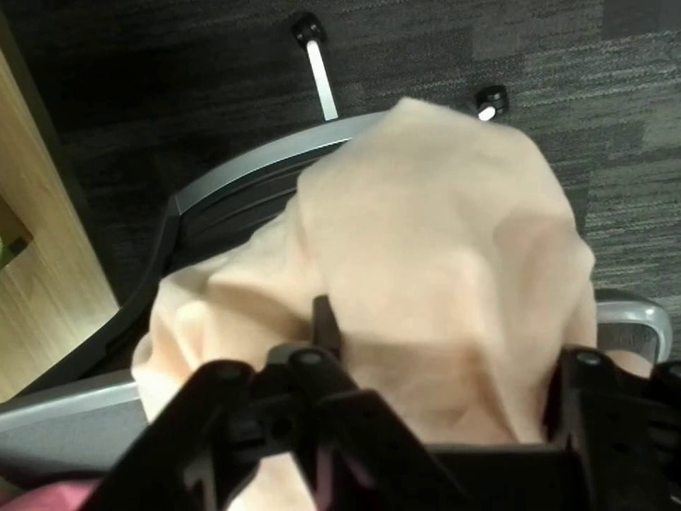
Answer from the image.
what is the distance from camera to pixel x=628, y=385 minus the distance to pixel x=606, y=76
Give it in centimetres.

Just about -105.1 cm.

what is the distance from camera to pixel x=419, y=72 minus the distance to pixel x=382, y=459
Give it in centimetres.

Just about 109.3 cm.

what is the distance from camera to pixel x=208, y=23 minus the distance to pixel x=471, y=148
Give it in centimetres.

Just about 96.9 cm.

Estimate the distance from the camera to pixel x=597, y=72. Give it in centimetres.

The depth is 117.1 cm.

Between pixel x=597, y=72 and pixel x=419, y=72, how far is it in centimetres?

I get 39.0 cm.

